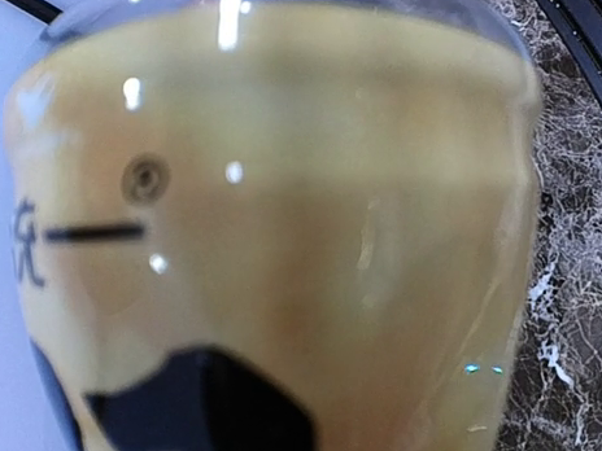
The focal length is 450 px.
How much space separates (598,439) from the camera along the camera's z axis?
18.7 cm

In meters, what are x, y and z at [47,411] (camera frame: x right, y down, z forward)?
(-0.382, 0.269, 0.548)

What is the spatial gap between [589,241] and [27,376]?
69.4 cm

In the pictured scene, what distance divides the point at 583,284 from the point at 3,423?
2.261ft

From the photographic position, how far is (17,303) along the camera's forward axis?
1.895 feet

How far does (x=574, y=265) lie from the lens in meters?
0.23

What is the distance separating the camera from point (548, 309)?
0.23 metres

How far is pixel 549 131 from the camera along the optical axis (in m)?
0.27

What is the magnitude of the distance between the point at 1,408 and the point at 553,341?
66.2 cm

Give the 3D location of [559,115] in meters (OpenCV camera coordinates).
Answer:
(0.177, -0.078, 0.265)

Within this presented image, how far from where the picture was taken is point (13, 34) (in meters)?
0.71

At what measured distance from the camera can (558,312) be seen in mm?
229

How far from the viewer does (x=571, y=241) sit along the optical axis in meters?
0.24

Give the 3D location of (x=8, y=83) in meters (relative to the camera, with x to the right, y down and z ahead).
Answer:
(-0.545, -0.270, 0.680)

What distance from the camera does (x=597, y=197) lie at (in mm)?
233
